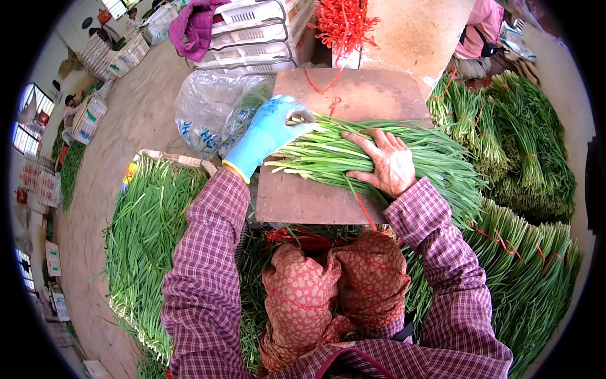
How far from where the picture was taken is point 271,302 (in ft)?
1.049

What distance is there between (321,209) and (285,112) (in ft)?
0.645

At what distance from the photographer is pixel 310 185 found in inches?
15.45

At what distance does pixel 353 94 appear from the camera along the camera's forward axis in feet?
1.486

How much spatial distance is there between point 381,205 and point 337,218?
3.63 inches

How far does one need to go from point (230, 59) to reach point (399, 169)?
68.8 cm

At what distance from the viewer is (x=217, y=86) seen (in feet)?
2.103

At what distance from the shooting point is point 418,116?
41.2cm

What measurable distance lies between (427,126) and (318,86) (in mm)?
307

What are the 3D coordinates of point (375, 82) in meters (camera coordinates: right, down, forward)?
(0.197, -0.287, 0.459)

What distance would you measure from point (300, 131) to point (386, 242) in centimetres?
31.3

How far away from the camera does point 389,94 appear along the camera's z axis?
44.2 centimetres

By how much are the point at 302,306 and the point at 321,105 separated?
1.433 ft

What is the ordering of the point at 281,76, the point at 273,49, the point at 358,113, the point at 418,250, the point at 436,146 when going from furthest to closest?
the point at 273,49
the point at 281,76
the point at 358,113
the point at 436,146
the point at 418,250

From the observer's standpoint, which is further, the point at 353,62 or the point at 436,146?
the point at 353,62

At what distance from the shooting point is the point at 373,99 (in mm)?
442

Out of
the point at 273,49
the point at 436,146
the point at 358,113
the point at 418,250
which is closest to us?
the point at 418,250

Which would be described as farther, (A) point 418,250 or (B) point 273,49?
(B) point 273,49

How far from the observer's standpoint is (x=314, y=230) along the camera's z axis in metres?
0.677

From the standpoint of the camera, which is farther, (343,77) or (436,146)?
(343,77)

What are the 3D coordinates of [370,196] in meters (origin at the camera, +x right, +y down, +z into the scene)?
(0.130, 0.021, 0.368)

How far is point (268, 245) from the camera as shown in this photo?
26.89 inches

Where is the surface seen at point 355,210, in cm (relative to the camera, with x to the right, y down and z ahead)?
(9.9, 5.0, 36.6)
